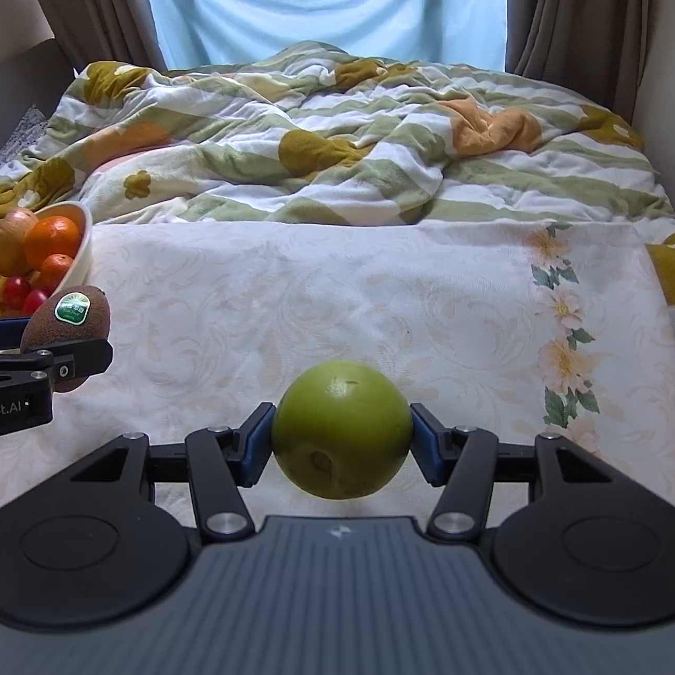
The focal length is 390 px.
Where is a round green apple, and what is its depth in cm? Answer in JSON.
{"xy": [340, 434], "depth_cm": 10.3}
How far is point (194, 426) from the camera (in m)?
0.202
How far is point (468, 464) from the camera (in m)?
0.077
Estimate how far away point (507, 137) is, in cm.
63.4
